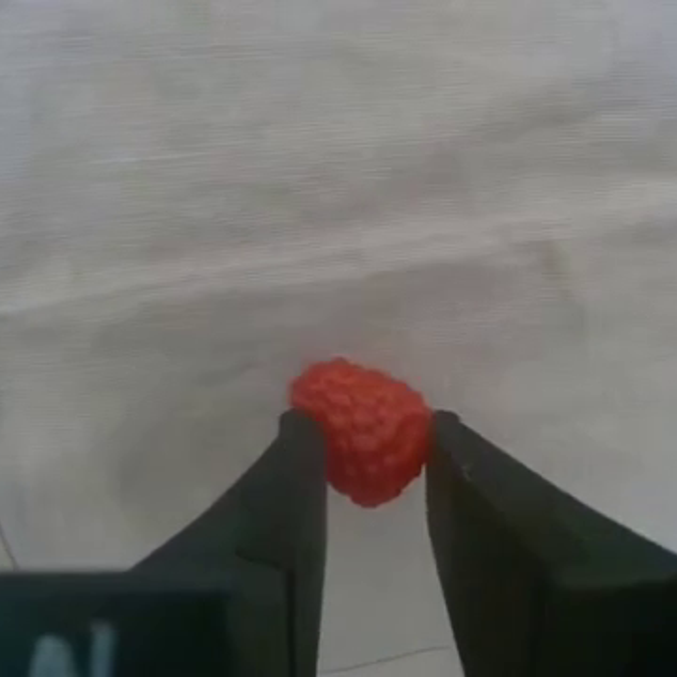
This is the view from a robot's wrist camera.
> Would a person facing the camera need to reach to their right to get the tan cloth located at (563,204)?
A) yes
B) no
B
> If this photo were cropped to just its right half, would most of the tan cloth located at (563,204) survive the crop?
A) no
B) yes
B
